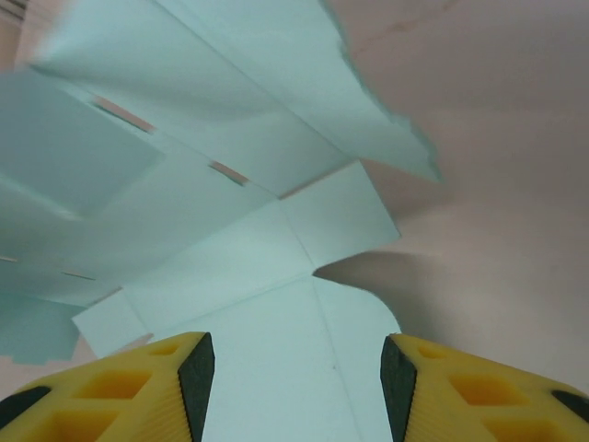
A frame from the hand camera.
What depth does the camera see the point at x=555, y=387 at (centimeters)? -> 6.4
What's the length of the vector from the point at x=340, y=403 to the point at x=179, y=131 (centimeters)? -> 14.1
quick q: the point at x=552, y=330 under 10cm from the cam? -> No.
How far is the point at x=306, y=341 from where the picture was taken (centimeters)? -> 17.9
